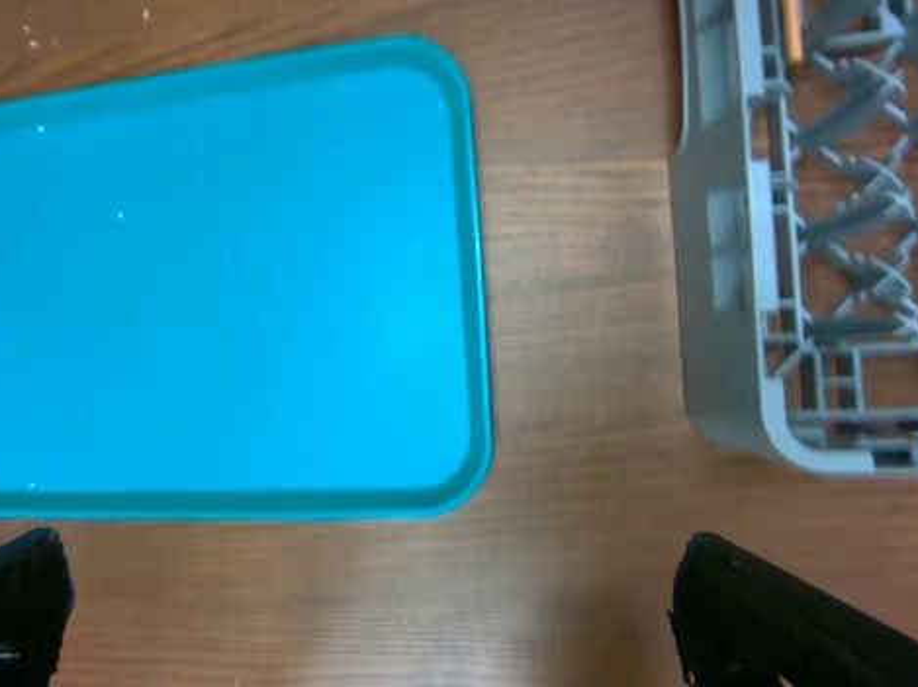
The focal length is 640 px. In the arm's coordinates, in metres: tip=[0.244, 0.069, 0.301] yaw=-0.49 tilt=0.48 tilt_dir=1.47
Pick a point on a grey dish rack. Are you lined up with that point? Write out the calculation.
Grey dish rack: at (846, 237)
Spot straight below the gripper: (470, 397)
Gap right in the image ≈ 0.208 m
Gap up in the image ≈ 0.092 m
Image right, in the arm's axes = (cos(yaw), sin(yaw)) = (cos(-0.49), sin(-0.49)) = (0.882, -0.471)
Image up, in the arm's axes = (-sin(yaw), cos(yaw)) = (0.471, 0.882)
Move = gap right × image right + gap up × image up = 0.208 × (0.882, -0.471) + 0.092 × (0.471, 0.882) = (0.227, -0.017) m
Goal = tip + move = (0.244, 0.069) + (0.227, -0.017) = (0.471, 0.052) m
Length of the move = √(0.227² + (-0.017)²) = 0.228 m
Lined up (within 0.02 m)? 0.228 ≥ 0.02, so no
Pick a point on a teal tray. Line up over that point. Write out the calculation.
Teal tray: at (210, 276)
Spot straight below the gripper: (470, 397)
Gap right in the image ≈ -0.177 m
Gap up in the image ≈ 0.078 m
Image right, in the arm's axes = (cos(yaw), sin(yaw)) = (cos(-0.49), sin(-0.49)) = (0.882, -0.471)
Image up, in the arm's axes = (-sin(yaw), cos(yaw)) = (0.471, 0.882)
Move = gap right × image right + gap up × image up = -0.177 × (0.882, -0.471) + 0.078 × (0.471, 0.882) = (-0.119, 0.152) m
Goal = tip + move = (0.244, 0.069) + (-0.119, 0.152) = (0.125, 0.221) m
Length of the move = √((-0.119)² + 0.152²) = 0.193 m
Lined up to begin with (within 0.02 m)? 0.193 ≥ 0.02, so no
